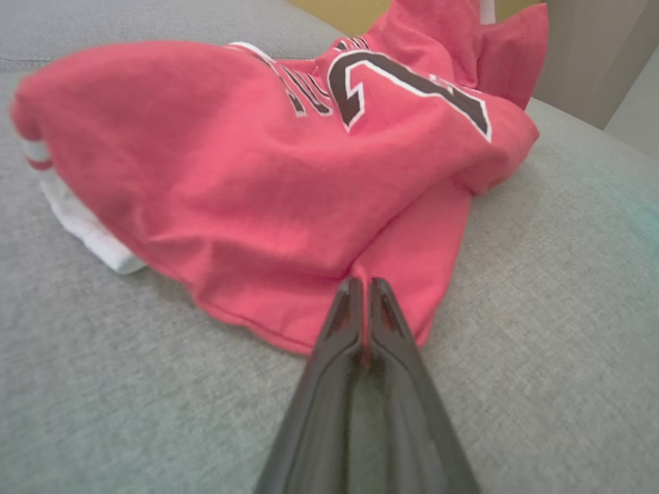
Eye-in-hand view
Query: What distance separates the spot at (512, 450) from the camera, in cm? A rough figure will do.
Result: Approximately 9 cm.
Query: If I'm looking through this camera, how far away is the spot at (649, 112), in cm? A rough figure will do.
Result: Approximately 63 cm.
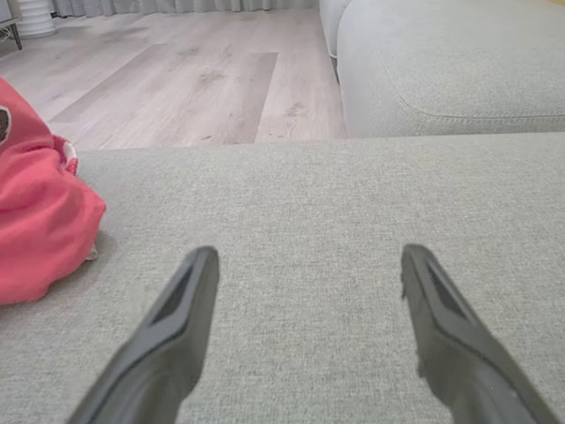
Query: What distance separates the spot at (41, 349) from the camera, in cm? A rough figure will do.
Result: Approximately 21 cm.
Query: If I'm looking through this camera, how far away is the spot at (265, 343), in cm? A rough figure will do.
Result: Approximately 20 cm.
